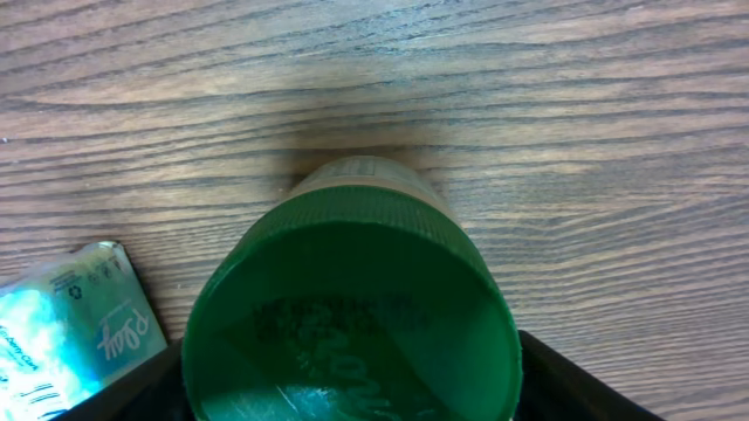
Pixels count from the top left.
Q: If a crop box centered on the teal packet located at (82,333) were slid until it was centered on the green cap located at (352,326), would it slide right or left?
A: right
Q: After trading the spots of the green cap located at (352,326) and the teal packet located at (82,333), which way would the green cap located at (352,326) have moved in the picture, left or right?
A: left
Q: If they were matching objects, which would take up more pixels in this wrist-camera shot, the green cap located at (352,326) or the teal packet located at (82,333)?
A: the green cap
